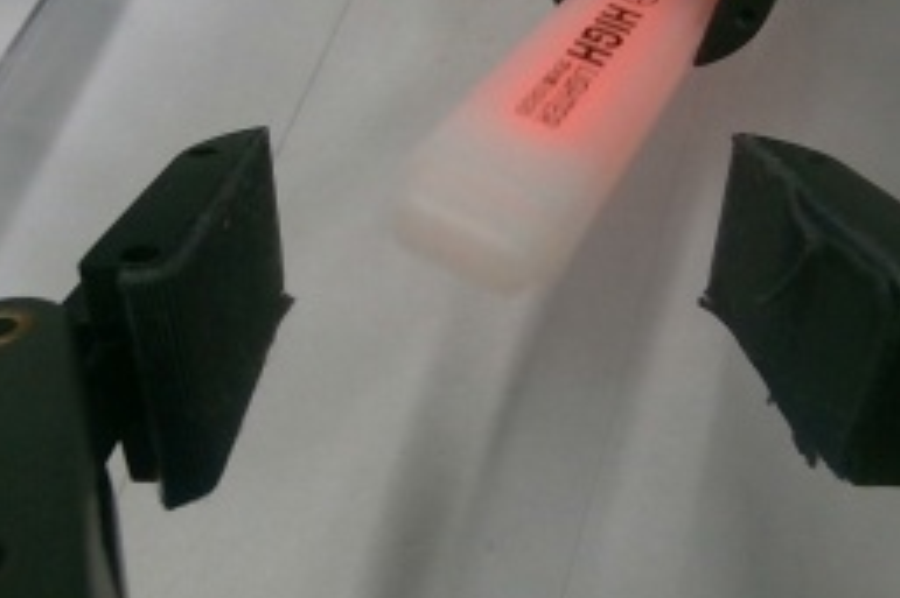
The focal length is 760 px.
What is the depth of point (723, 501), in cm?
15.1
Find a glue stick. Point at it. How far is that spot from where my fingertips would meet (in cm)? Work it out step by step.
Where the fingertips would meet: at (481, 226), depth ≈ 10.8 cm
Glue stick: at (516, 166), depth ≈ 10.5 cm
Ahead = object depth − fingertip depth = 10.5 − 10.8 = -0.3 cm
Right of the fingertips ≈ 0.5 cm
Down from the fingertips ≈ -0.8 cm
Distance = √(ahead² + right² + down²) = √((-0.3)² + 0.5² + (-0.8)²) = 1.0 cm
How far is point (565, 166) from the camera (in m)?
0.105
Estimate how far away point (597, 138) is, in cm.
10.9
